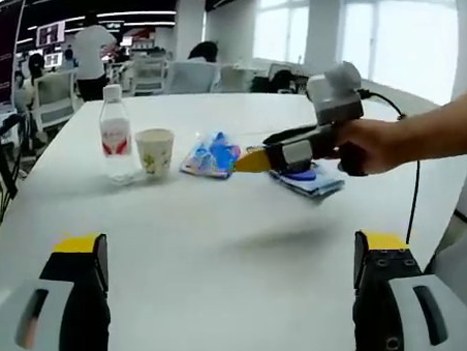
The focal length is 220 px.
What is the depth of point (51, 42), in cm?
216.0
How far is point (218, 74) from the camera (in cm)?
189.6
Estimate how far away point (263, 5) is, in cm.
398.7
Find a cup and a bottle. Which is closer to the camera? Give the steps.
Cup: pixel (153, 142), depth ≈ 35.9 cm
Bottle: pixel (114, 120), depth ≈ 32.3 cm
Depths: 32.3 < 35.9
Closer: bottle
